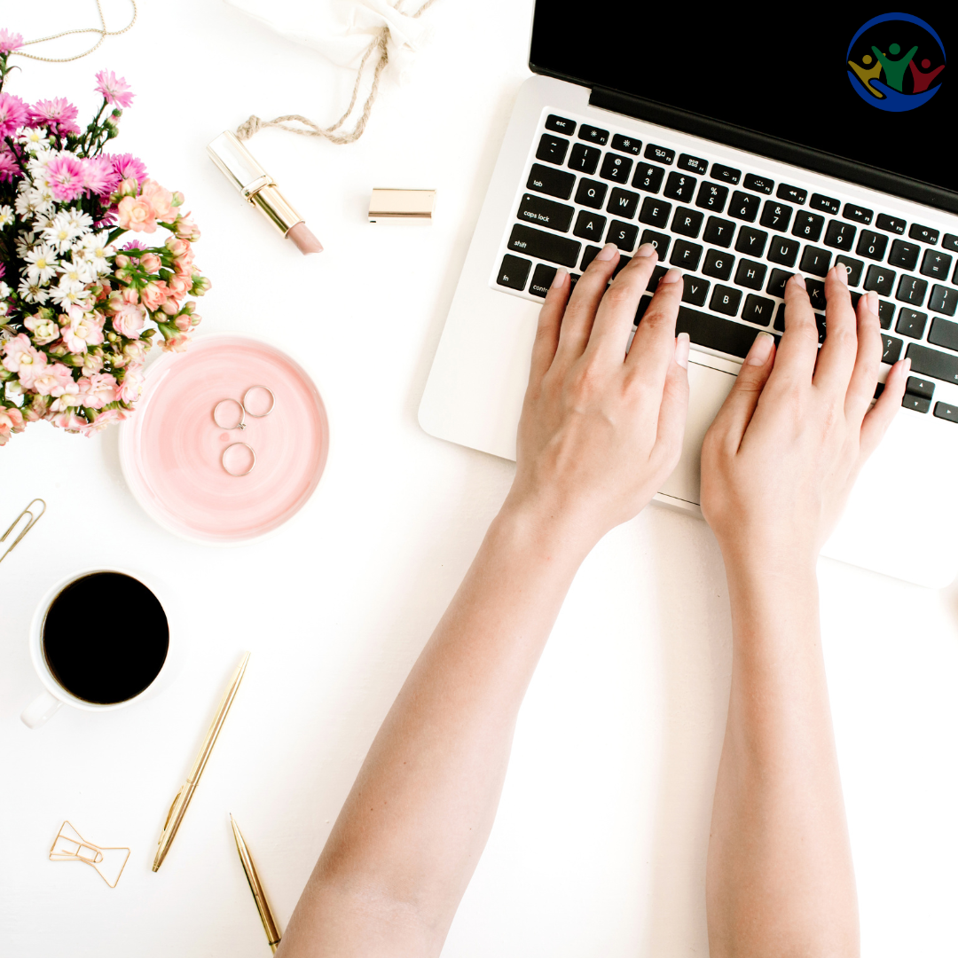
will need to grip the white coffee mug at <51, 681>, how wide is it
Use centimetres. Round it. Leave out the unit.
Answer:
7
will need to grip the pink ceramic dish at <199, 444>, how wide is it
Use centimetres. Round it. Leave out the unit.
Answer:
12
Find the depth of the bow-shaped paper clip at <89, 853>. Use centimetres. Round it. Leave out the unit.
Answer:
49
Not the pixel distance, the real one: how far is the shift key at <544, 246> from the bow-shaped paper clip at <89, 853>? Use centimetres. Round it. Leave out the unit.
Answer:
43
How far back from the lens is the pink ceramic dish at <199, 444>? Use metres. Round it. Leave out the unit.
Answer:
0.50
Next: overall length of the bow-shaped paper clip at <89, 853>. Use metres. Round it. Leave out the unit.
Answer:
0.04
